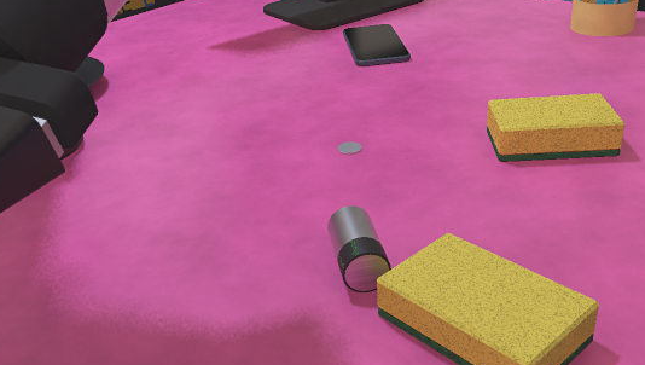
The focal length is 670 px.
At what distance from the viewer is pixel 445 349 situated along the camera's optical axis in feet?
1.294

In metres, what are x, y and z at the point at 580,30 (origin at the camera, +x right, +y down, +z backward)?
(0.329, -0.193, -0.879)

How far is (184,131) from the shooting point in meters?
0.711

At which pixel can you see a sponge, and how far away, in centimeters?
(488, 314), 38.3 centimeters

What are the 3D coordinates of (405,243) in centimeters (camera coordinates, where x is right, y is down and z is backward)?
(6.1, 4.6, -50.2)

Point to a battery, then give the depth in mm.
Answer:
[358, 248], 444 mm

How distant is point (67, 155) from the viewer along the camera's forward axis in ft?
2.212

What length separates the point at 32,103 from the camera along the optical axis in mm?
277

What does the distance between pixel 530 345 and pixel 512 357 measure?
1.3cm

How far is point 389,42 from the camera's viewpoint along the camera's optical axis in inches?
34.82

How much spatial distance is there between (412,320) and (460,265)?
0.049 meters

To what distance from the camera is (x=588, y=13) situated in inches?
33.92

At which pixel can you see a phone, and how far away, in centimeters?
[376,45], 88.0 centimeters

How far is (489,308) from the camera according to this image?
0.387 m

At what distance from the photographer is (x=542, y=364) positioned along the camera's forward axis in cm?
35.7

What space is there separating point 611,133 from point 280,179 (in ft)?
0.939
